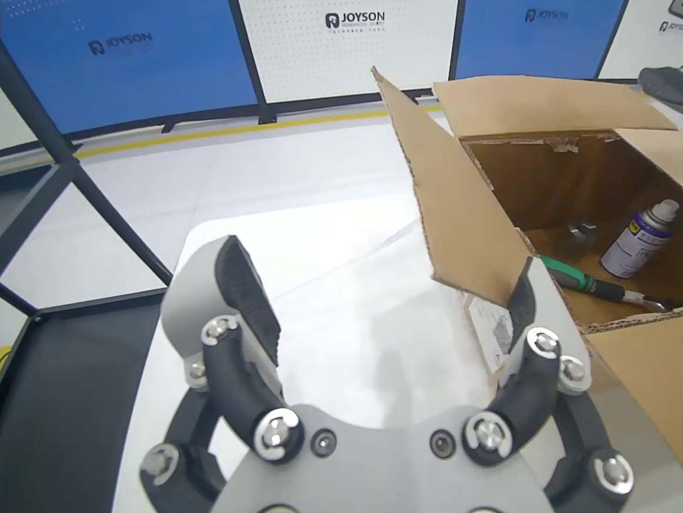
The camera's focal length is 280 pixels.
1. width of the cylindrical spray can? Use a full sentence.
Edge to edge, the cylindrical spray can spans 4.4cm.
2. What depth would a depth sensor at the camera report for the screwdriver? Use a full sentence.
The screwdriver sits 34.3cm from the camera.
3. Estimate the actual length of the cylindrical spray can. Use a full sentence.
The actual length of the cylindrical spray can is close to 11.3cm.
4. Kindly provide the distance between the screwdriver @ (581, 280) and the cylindrical spray can @ (640, 240). Use a full sentence.
From the screwdriver to the cylindrical spray can it is 7.9cm.
